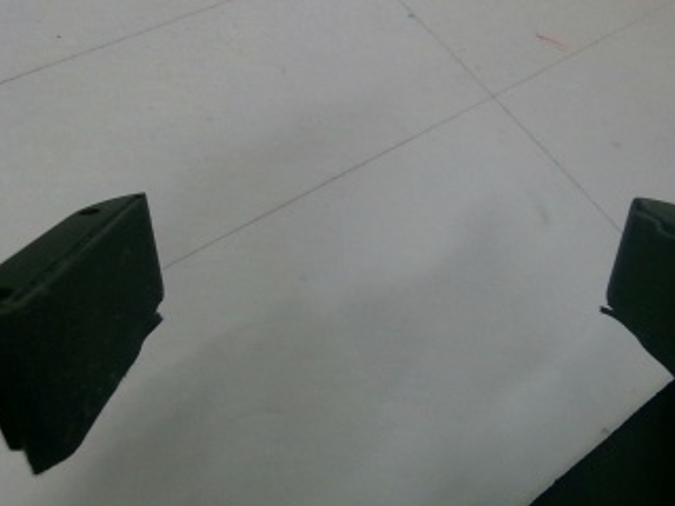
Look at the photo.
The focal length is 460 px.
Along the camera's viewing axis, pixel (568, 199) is 146 mm out.
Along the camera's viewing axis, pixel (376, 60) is 167 mm out.
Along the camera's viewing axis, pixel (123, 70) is 158 mm out.
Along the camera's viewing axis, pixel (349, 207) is 140 mm out.
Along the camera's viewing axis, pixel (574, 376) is 123 mm out.
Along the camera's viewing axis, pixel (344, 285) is 130 mm out.
